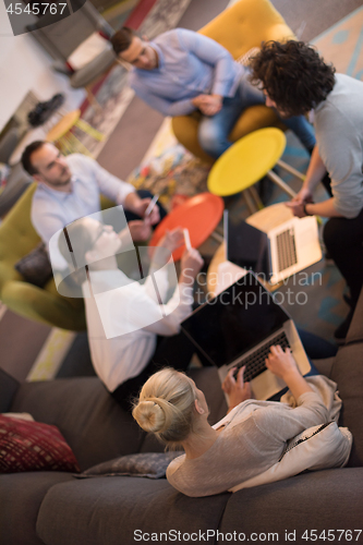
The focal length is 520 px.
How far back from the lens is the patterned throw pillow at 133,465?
1.62 m.
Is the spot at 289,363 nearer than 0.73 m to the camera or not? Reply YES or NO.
NO
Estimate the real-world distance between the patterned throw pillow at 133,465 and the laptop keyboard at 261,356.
approx 0.52 m
